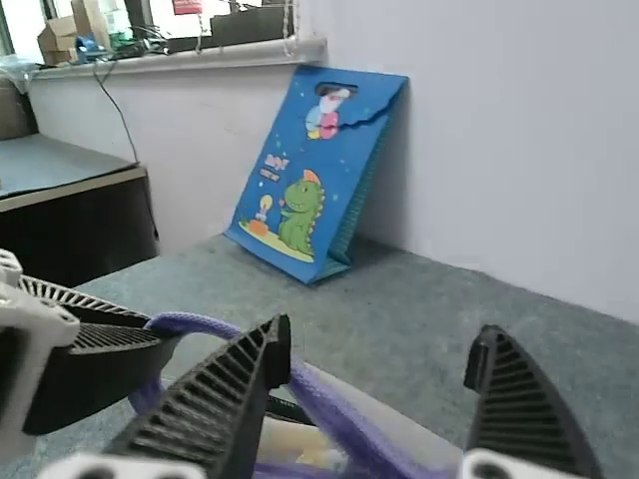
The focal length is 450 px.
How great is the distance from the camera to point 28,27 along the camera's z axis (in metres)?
1.603

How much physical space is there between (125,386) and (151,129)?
94.1cm

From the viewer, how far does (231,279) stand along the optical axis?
556 millimetres

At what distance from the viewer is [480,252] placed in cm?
51.7

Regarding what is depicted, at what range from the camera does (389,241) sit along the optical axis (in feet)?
2.023

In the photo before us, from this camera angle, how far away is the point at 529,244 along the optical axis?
1.546 feet

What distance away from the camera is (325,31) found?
1.894 feet

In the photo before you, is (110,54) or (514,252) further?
(110,54)

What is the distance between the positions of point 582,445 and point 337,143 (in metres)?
0.499

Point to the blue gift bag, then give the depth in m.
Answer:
(315,191), 0.555 m

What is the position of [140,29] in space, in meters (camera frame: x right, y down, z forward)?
(-0.435, -0.486, 1.043)

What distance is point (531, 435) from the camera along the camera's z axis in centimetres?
7.9

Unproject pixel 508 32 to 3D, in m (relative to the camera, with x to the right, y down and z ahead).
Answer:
(0.167, -0.193, 0.420)

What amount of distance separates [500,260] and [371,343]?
18.6 centimetres

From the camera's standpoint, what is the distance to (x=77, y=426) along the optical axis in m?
0.357

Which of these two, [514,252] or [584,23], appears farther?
[514,252]

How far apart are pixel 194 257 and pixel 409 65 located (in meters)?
0.371
